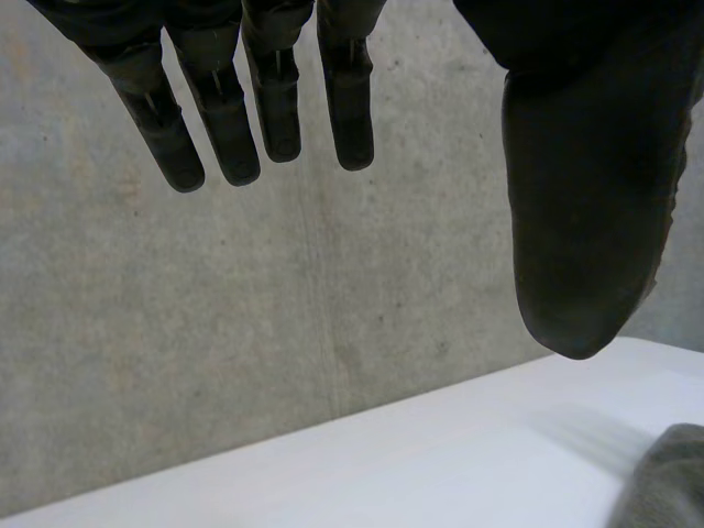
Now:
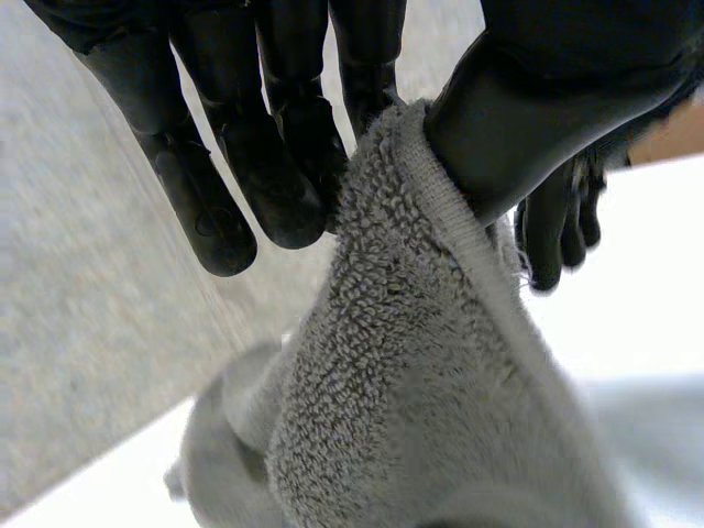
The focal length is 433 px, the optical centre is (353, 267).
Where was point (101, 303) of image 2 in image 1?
[242, 331]
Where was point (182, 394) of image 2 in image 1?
[274, 430]
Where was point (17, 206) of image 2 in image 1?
[210, 234]
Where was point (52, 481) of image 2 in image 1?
[155, 465]
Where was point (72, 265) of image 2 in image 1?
[231, 293]
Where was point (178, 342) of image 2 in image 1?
[288, 384]
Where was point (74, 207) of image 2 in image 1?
[250, 246]
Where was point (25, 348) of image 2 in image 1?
[176, 350]
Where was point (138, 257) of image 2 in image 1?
[282, 302]
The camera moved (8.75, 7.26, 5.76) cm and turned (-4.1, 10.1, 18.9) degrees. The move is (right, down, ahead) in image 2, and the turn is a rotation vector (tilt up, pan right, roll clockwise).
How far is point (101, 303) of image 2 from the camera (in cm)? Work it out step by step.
In image 1: (242, 331)
Lens distortion: small
Corrected for the turn = (242, 331) rotated by (4.1, -10.1, -18.9) degrees = (183, 350)
Disparity in x = 183 - 101 = 82 px
Pixels from centre = 183 - 353 = -170 px
Depth = (focal length · move right - pixels from centre · move ahead) / disparity = (433 · 8.75 - (-170) · 5.76) / 82 = (3788.75 - (-979.2)) / 82 = 4767.95 / 82 = 58.1 cm
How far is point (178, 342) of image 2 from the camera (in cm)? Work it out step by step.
In image 1: (288, 384)
Lens distortion: small
Corrected for the turn = (288, 384) rotated by (4.1, -10.1, -18.9) degrees = (248, 383)
Disparity in x = 248 - 178 = 70 px
Pixels from centre = 248 - 353 = -105 px
Depth = (focal length · move right - pixels from centre · move ahead) / disparity = (433 · 8.75 - (-105) · 5.76) / 70 = (3788.75 - (-604.8)) / 70 = 4393.55 / 70 = 62.8 cm
